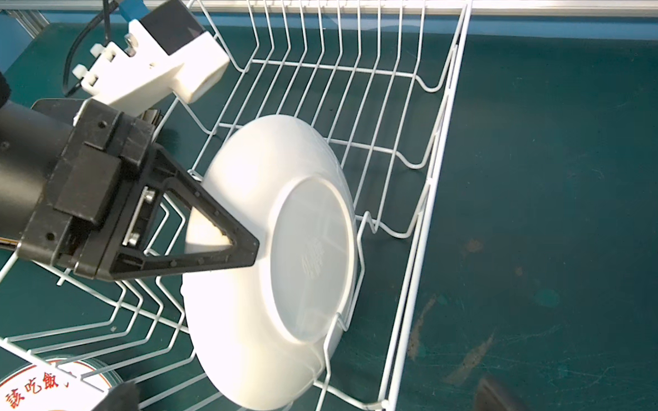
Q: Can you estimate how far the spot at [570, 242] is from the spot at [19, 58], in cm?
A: 91.6
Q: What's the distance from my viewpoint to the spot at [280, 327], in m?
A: 0.248
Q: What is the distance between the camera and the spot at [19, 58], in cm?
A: 66.0
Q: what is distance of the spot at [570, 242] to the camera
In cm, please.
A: 36.5
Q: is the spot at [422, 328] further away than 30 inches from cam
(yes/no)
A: No
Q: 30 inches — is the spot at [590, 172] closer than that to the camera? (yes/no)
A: Yes
